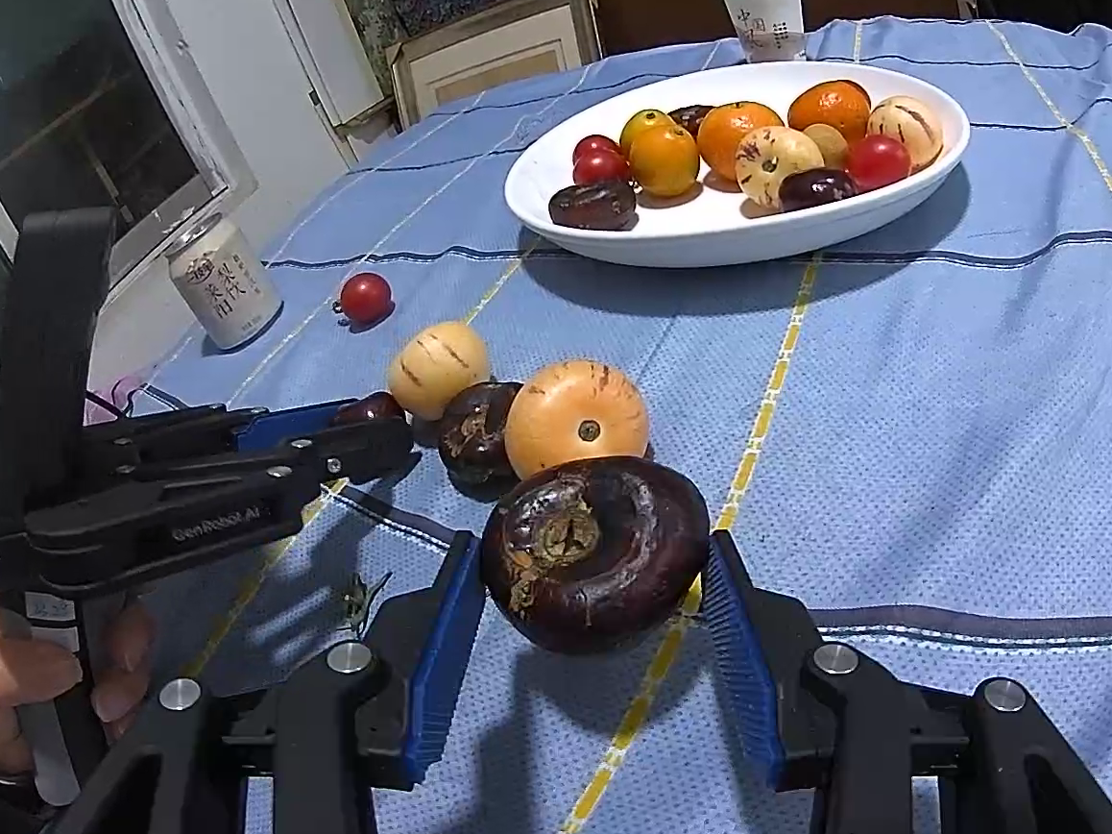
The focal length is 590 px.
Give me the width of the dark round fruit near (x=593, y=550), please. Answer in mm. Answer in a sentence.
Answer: The real width of the dark round fruit near (x=593, y=550) is roughly 46 mm.
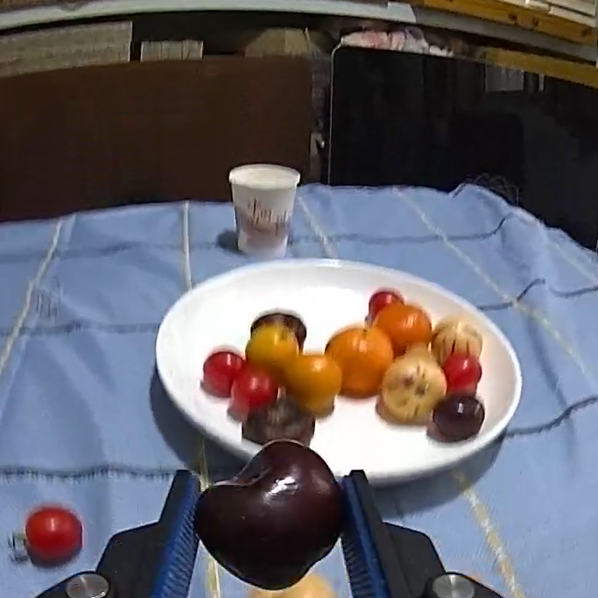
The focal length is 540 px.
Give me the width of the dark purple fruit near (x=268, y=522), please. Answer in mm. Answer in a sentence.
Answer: The real width of the dark purple fruit near (x=268, y=522) is roughly 31 mm.
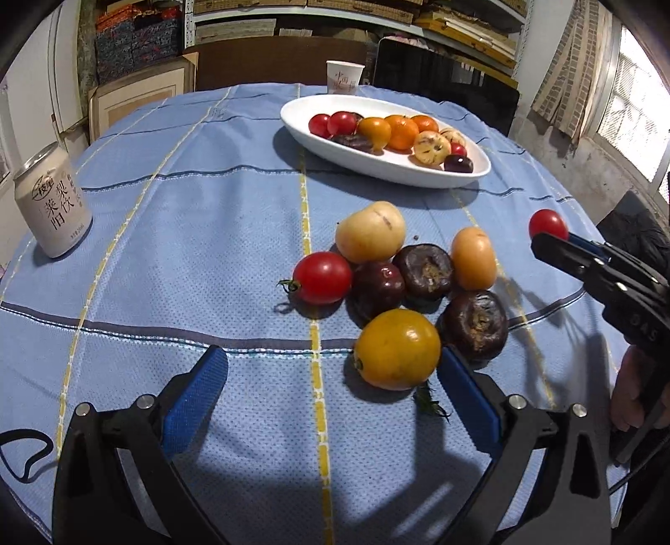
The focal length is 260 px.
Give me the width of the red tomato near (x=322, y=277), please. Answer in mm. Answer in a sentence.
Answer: The real width of the red tomato near (x=322, y=277) is roughly 30 mm.
